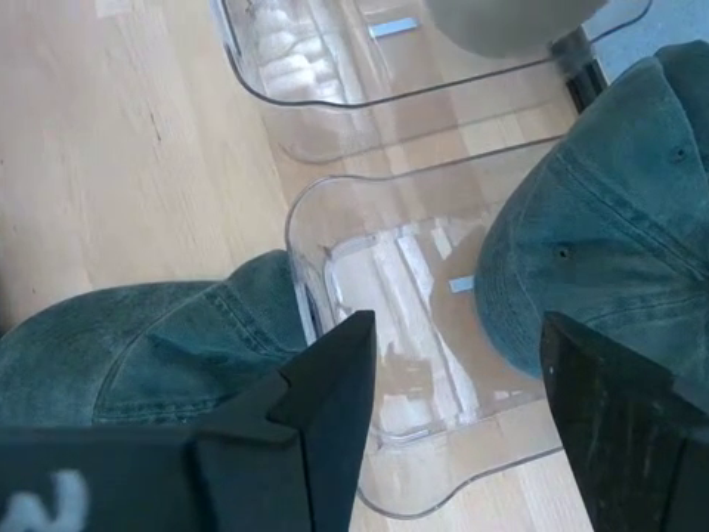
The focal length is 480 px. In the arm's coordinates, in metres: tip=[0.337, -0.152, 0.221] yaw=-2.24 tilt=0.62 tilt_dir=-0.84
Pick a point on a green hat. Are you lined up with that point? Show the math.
Green hat: at (678, 222)
Where the gripper would land if lowered vertically: (384, 377)
Error right in the image ≈ 0.120 m
Error up in the image ≈ 0.064 m
Image right, in the arm's axes = (cos(yaw), sin(yaw)) = (cos(-2.24), sin(-2.24)) = (-0.620, -0.784)
Image up, in the arm's axes = (-sin(yaw), cos(yaw)) = (0.784, -0.620)
Move = error right × image right + error up × image up = 0.120 × (-0.620, -0.784) + 0.064 × (0.784, -0.620) = (-0.024, -0.134) m
Goal = tip + move = (0.337, -0.152) + (-0.024, -0.134) = (0.313, -0.286) m
Distance to move = √((-0.024)² + (-0.134)²) = 0.136 m
Lined up (within 0.02 m)? 0.136 ≥ 0.02, so no
